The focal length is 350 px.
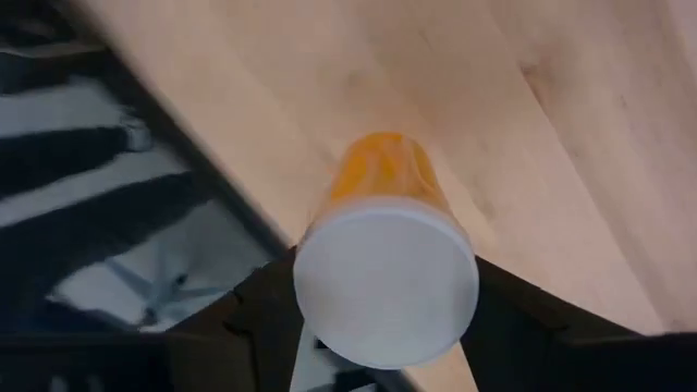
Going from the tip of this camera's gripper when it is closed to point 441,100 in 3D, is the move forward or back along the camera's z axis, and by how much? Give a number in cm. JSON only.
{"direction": "forward", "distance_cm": 4.7}

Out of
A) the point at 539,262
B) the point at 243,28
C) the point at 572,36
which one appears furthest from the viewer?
the point at 539,262

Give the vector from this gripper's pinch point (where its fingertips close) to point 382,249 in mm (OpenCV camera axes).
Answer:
(-3, -7, -33)

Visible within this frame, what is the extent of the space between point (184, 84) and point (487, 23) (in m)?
0.144

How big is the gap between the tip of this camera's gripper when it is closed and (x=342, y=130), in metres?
0.082

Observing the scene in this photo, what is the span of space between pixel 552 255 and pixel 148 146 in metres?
0.225

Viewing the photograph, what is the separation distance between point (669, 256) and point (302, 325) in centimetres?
18.1

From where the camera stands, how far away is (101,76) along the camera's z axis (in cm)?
17.6

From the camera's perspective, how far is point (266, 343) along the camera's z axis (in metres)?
0.066

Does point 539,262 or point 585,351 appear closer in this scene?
point 585,351

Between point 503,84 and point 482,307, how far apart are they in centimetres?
10.6

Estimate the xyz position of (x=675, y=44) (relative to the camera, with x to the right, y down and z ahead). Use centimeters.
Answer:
(12.2, -5.7, 13.0)

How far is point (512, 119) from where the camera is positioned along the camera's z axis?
15.4 centimetres

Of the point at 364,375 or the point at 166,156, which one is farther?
the point at 364,375

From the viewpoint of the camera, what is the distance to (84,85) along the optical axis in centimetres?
17.4

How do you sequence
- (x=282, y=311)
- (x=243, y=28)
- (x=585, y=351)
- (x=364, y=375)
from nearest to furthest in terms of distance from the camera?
(x=585, y=351)
(x=282, y=311)
(x=243, y=28)
(x=364, y=375)

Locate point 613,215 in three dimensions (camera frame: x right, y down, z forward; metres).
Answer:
(0.125, 0.008, 0.163)

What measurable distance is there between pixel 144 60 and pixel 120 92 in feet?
0.075

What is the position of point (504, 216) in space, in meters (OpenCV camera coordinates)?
(0.079, 0.009, 0.175)

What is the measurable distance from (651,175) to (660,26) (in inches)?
2.39

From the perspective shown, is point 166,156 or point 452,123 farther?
point 166,156

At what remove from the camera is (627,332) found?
59mm

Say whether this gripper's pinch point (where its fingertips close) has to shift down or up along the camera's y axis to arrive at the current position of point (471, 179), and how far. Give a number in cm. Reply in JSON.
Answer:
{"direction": "up", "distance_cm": 2.7}

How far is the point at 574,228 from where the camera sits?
0.558 ft

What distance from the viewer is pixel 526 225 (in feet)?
0.573

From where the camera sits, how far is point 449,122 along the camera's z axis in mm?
160

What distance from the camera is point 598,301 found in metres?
0.185
